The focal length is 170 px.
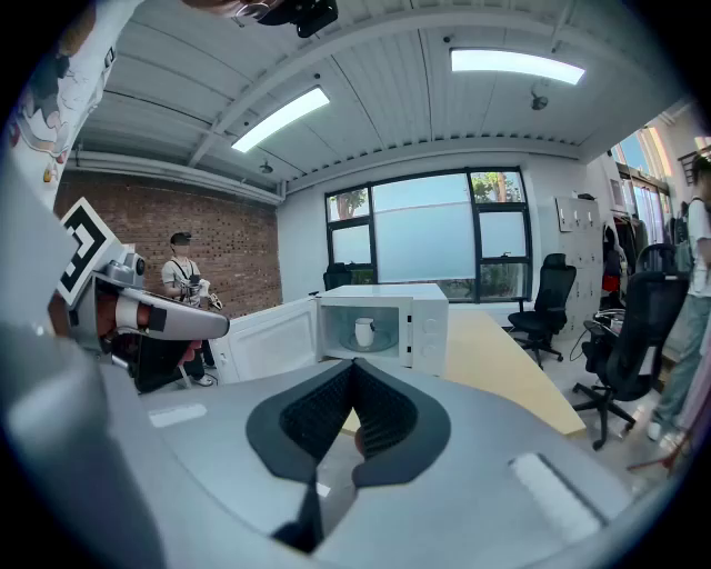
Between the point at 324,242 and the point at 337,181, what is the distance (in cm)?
103.5

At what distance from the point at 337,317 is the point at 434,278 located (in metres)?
1.992

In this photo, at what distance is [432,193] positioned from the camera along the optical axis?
2113mm

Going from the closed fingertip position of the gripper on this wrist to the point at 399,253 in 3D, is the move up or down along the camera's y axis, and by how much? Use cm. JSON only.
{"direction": "up", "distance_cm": 46.7}

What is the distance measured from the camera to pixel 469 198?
1.925 meters

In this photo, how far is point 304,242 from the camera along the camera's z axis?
284.6cm

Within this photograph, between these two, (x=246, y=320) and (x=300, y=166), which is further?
(x=300, y=166)

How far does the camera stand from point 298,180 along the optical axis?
2623 mm

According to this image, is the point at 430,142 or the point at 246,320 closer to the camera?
the point at 246,320

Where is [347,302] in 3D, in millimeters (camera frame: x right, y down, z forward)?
(-29, 66, 528)

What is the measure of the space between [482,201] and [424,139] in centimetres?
114.7

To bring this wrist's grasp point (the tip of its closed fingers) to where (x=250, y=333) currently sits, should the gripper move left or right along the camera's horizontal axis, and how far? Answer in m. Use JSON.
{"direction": "left", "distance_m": 0.240}

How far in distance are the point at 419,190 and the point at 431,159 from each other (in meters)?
0.479

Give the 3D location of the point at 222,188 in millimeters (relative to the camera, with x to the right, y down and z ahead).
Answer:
(-1980, -1389, 1904)

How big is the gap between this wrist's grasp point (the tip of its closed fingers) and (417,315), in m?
0.371

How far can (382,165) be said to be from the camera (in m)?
2.127

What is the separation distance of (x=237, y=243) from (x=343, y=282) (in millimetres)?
1820

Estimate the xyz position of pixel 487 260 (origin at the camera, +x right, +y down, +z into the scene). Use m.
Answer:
(1.772, -0.290, 1.931)

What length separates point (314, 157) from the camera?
2.096 metres

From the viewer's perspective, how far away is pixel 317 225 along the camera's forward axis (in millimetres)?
2726

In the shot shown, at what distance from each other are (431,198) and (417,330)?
2.330 metres

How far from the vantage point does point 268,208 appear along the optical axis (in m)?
2.778

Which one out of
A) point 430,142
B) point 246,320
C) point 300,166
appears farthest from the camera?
point 300,166

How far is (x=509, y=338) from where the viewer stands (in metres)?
0.517

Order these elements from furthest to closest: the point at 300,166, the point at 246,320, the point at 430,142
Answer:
the point at 300,166
the point at 430,142
the point at 246,320

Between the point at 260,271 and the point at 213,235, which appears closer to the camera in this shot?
the point at 213,235

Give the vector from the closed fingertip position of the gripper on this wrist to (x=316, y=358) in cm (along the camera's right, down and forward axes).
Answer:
(-13.1, 21.0, 43.3)
